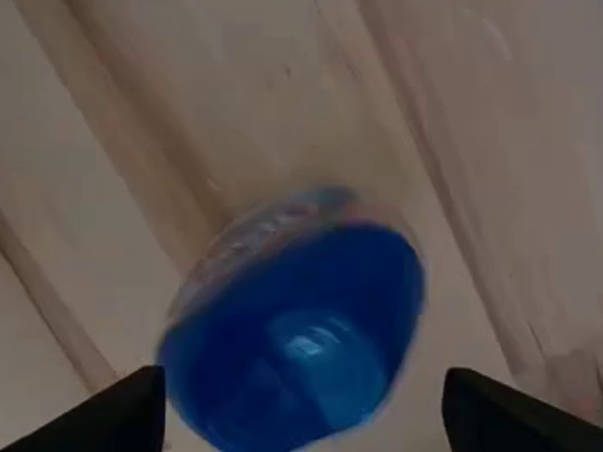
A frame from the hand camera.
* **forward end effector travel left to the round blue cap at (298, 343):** 0.6 cm
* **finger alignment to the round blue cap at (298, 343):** 0.4 cm left, 0.9 cm up
